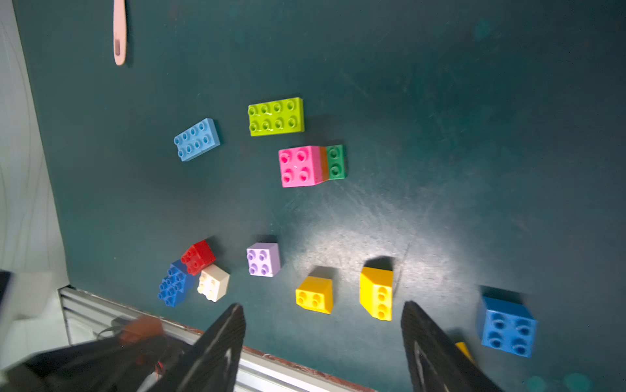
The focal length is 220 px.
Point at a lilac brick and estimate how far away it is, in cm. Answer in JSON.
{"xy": [264, 259], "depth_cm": 25.3}
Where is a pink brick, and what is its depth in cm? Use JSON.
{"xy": [303, 161], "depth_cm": 18.6}
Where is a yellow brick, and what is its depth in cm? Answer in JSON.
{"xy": [314, 293], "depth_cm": 22.9}
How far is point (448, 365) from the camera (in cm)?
6.5
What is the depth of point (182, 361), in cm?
6.6
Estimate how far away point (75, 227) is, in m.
0.447
